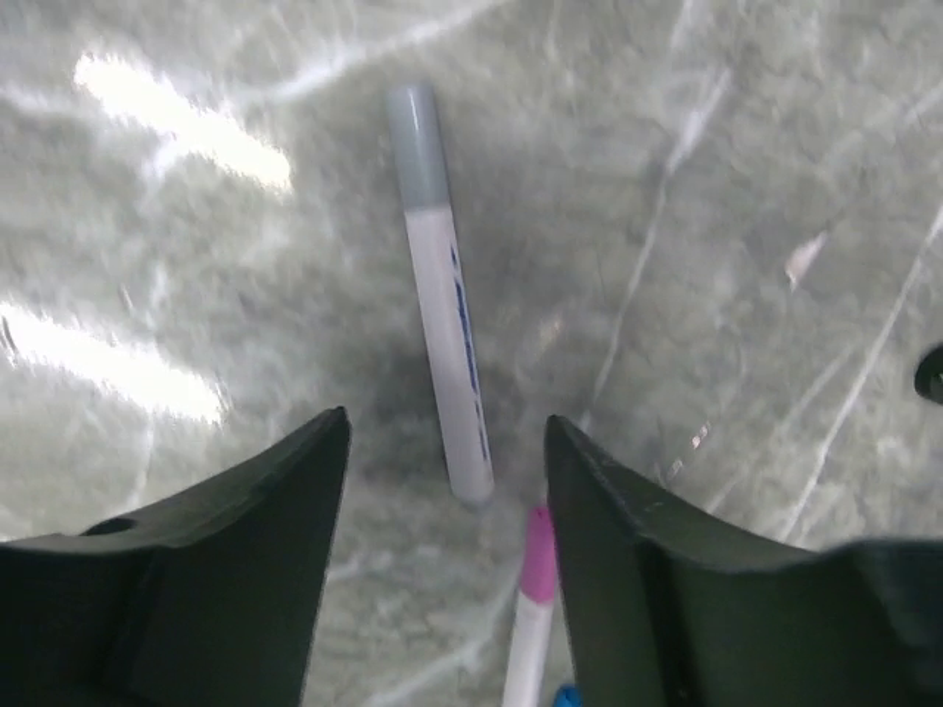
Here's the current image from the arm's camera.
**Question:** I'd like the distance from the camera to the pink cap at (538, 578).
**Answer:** 191 millimeters

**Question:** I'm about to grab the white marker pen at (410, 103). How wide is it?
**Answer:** 13 millimeters

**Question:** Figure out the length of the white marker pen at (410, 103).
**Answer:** 124 millimeters

